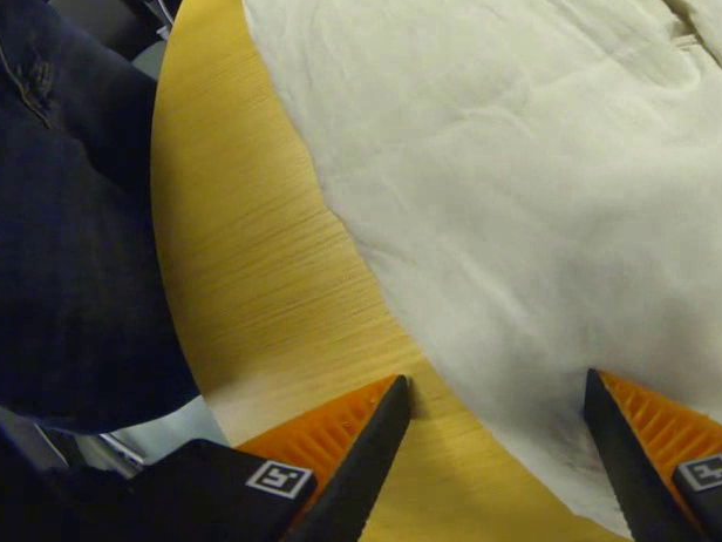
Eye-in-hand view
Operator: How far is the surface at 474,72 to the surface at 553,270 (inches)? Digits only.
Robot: 4.4
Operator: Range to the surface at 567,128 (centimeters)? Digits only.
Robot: 13.2
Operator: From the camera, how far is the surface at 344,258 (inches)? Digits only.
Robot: 6.6
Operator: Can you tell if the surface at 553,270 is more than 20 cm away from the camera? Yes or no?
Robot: no
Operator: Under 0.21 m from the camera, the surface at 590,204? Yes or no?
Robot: yes
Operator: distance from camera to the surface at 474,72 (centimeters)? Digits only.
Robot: 14.7
